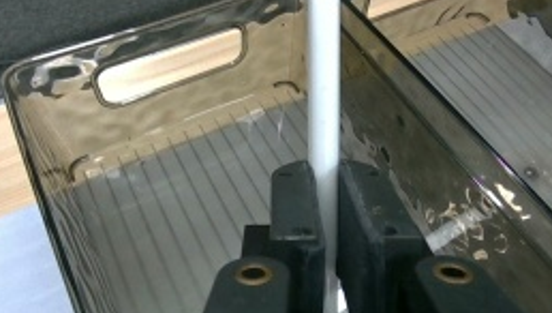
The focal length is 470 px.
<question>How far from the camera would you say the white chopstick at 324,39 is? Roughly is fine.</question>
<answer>0.10 meters</answer>
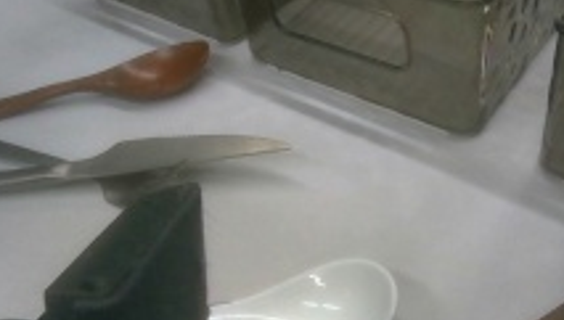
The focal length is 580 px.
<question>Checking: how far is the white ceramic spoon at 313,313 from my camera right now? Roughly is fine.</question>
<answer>0.23 meters</answer>
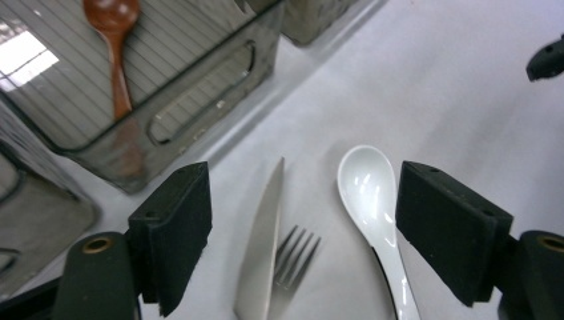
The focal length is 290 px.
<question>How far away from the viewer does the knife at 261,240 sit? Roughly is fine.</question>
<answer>0.18 meters</answer>
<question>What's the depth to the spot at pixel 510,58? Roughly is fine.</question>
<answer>0.28 meters</answer>
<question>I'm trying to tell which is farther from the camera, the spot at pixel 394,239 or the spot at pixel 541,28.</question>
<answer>the spot at pixel 541,28</answer>
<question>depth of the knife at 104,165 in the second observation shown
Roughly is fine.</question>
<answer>0.30 meters</answer>
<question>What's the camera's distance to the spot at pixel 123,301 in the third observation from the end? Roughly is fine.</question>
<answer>0.22 meters</answer>
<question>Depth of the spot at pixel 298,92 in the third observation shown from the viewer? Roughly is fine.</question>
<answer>0.24 meters</answer>
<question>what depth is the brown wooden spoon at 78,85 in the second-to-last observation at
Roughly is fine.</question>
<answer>0.36 meters</answer>
